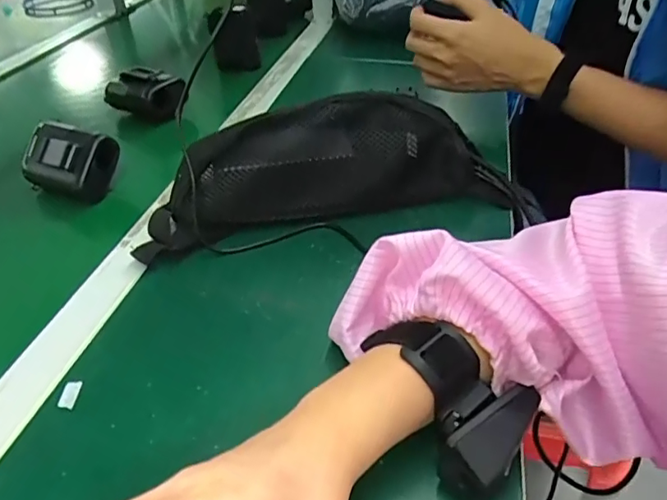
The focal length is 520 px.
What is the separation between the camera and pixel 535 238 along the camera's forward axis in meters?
0.35

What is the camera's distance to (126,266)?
0.43m

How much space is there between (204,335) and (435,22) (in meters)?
0.42

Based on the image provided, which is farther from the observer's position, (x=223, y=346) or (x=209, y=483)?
(x=223, y=346)

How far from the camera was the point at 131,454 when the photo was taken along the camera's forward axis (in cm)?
30.6

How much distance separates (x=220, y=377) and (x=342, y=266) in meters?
0.14

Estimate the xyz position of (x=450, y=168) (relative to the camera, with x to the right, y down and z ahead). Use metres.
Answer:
(0.109, -0.075, 0.486)

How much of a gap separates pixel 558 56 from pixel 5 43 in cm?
99.1

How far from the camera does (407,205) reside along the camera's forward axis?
0.49 metres

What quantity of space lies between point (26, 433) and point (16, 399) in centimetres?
2.8

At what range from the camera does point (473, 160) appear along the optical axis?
0.48m

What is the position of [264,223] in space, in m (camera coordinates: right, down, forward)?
(-0.063, -0.024, 0.471)

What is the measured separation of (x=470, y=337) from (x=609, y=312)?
0.257 ft

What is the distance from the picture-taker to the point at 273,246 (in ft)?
1.51

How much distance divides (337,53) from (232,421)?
2.179ft

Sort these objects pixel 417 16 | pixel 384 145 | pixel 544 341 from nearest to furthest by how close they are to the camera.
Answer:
pixel 544 341, pixel 384 145, pixel 417 16

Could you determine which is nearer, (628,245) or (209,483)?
(209,483)

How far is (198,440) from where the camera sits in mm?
312

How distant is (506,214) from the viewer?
0.48 m

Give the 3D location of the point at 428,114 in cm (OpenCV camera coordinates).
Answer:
(8.6, -12.2, 47.1)

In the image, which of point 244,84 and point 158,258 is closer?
point 158,258

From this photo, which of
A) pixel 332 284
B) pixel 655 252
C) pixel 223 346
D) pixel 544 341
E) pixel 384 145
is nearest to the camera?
pixel 655 252

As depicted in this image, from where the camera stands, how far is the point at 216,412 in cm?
33.0
